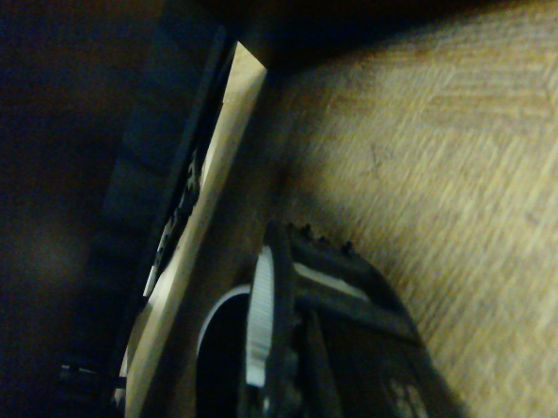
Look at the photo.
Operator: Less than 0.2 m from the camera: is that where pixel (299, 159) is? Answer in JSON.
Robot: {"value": true}
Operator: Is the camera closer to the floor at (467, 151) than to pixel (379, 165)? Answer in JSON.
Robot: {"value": true}
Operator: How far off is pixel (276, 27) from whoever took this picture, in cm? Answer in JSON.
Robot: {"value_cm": 15.2}
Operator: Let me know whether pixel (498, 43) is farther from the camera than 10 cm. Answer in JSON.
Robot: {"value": false}
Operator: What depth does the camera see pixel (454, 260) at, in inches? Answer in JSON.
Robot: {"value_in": 2.6}
